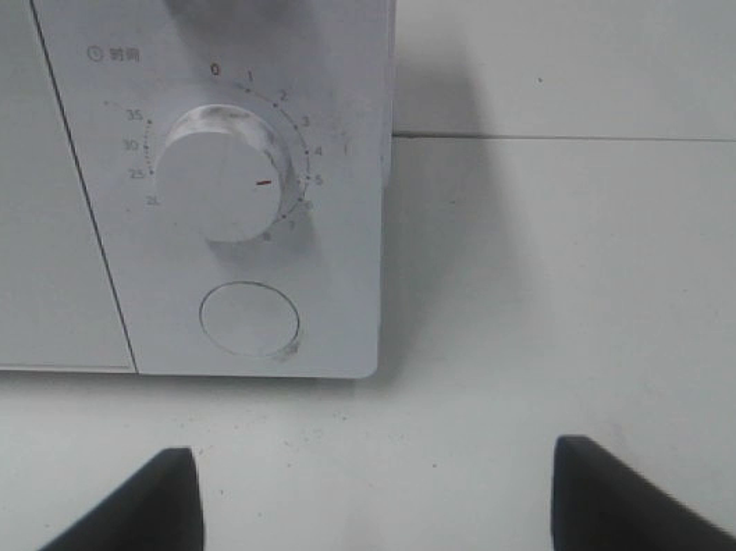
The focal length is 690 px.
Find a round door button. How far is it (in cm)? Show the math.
Location: (249, 319)
Edges: (201, 320), (298, 320)
Apparent size = 298 - 201 = 97 px
True size ≈ 3.5 cm
Depth = focal length × true size / apparent size = 690 × 3.5 / 97 = 24.9 cm
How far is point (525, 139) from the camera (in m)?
0.484
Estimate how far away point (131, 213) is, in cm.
22.3
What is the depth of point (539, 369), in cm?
30.4
